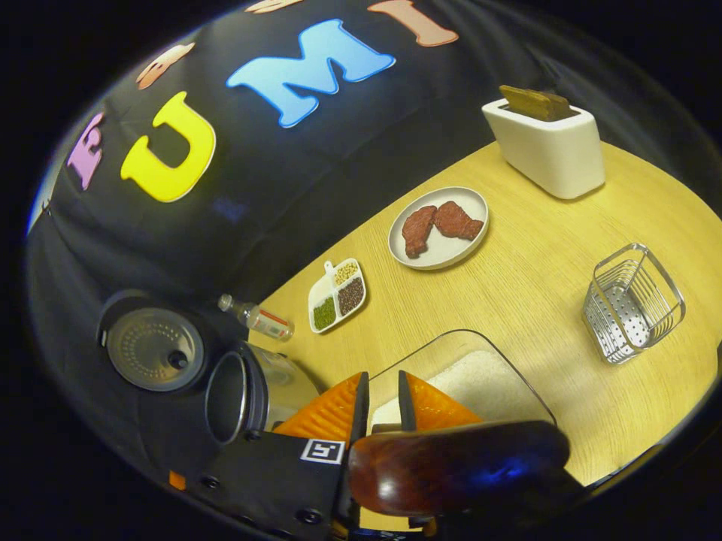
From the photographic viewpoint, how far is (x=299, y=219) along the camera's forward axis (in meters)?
0.675

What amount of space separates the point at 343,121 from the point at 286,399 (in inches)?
26.56

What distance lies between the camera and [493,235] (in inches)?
14.29

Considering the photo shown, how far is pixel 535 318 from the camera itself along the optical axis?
0.244m

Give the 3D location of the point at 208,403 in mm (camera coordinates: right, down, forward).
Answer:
(-308, 288, 331)

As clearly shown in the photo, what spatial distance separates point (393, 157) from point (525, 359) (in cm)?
61.1

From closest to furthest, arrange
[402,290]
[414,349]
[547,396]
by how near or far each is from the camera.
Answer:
[547,396] < [414,349] < [402,290]

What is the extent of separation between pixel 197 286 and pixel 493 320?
91.1 cm

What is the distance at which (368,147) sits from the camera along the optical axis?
565mm

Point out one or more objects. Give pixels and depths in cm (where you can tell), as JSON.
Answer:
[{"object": "cooker", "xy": [254, 391], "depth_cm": 27.1}, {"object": "table", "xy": [563, 247], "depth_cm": 26.0}, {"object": "spoon", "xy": [458, 466]}]

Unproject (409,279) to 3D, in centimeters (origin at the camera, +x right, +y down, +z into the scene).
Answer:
(8.8, 1.8, 43.3)

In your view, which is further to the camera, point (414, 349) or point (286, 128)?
point (286, 128)

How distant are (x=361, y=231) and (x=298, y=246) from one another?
216mm

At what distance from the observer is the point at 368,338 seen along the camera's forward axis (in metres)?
0.416

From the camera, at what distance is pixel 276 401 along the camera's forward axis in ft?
0.871

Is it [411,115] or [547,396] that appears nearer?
[547,396]

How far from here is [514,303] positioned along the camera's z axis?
278mm

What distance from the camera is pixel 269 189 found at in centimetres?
59.7
